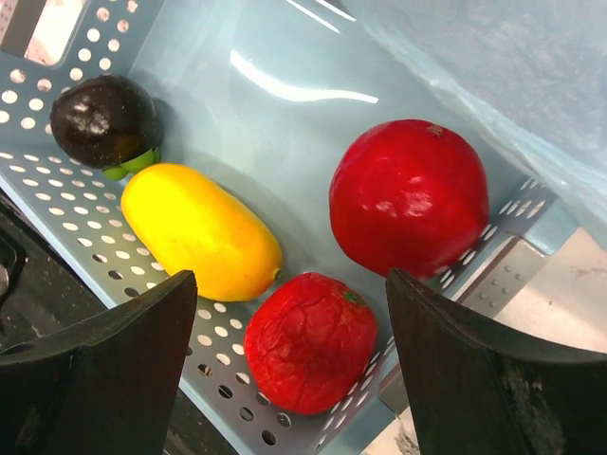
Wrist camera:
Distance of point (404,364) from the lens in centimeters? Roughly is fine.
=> About 12 cm
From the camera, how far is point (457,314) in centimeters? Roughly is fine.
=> About 10 cm
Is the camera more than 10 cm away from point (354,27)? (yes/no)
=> Yes
